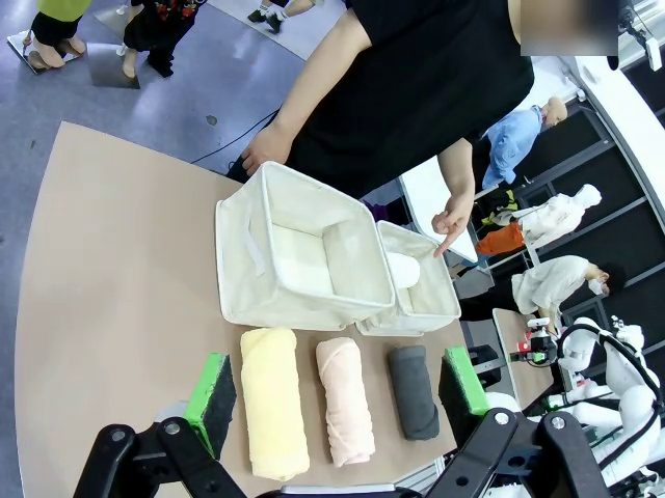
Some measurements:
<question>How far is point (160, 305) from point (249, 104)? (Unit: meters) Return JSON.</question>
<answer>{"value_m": 2.107}</answer>
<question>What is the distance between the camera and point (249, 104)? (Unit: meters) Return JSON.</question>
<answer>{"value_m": 2.277}</answer>
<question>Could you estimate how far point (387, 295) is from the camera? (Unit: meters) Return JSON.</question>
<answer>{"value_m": 0.674}</answer>
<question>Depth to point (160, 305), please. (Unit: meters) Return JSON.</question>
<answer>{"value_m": 0.472}</answer>
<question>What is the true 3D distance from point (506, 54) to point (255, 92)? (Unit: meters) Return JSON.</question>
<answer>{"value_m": 2.123}</answer>
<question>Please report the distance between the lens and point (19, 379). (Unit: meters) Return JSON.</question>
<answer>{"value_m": 0.289}</answer>
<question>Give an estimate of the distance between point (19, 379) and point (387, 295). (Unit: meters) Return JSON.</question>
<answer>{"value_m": 0.585}</answer>
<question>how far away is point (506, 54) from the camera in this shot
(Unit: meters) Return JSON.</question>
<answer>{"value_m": 0.577}</answer>
